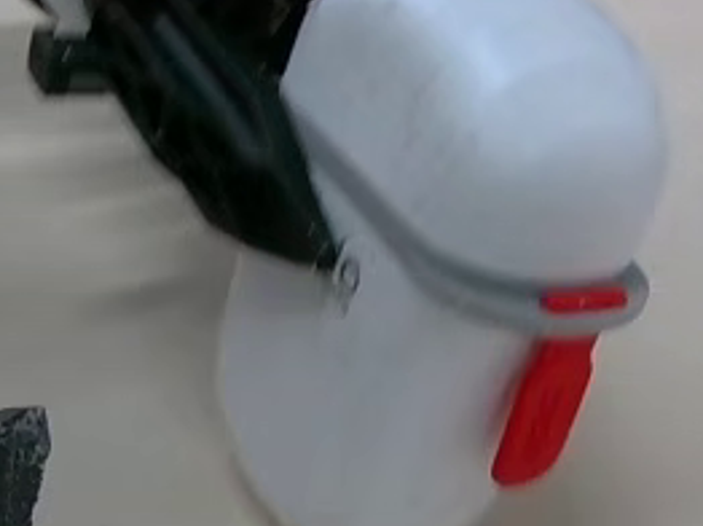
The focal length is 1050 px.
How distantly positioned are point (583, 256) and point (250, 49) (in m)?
0.10

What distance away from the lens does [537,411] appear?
0.588 feet

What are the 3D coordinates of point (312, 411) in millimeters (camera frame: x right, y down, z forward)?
(-7, 27, 188)

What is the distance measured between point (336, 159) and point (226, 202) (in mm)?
22

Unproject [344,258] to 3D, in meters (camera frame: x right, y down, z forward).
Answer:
(-0.001, -0.001, 0.176)

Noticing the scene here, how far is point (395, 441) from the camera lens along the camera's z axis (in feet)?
0.59

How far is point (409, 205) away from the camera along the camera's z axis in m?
0.17

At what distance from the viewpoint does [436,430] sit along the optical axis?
17.9 cm

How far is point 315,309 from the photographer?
0.18 metres

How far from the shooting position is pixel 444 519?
19.1 centimetres

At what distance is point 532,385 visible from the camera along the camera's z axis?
17.7cm

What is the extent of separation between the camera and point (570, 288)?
165 mm

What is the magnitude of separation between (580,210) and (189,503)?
102mm

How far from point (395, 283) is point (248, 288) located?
0.139 ft

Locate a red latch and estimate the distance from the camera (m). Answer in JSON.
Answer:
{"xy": [546, 398], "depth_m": 0.178}
